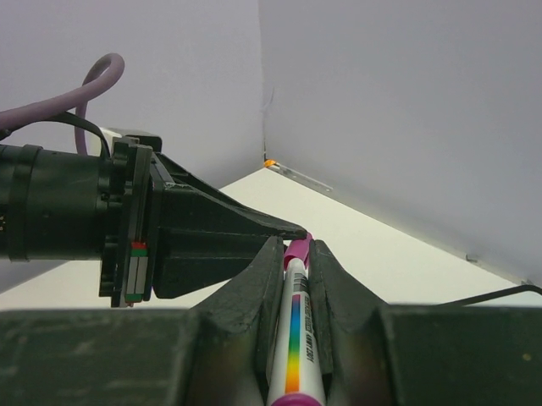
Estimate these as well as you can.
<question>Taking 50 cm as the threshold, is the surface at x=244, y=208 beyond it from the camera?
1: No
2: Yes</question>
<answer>1</answer>
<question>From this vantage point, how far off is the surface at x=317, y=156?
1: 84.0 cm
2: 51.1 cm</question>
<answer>1</answer>
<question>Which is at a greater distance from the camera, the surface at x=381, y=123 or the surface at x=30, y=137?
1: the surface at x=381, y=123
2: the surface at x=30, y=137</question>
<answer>1</answer>
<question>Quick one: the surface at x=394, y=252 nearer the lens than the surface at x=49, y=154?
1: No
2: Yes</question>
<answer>1</answer>
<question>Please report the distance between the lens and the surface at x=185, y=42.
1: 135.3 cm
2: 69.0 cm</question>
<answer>2</answer>
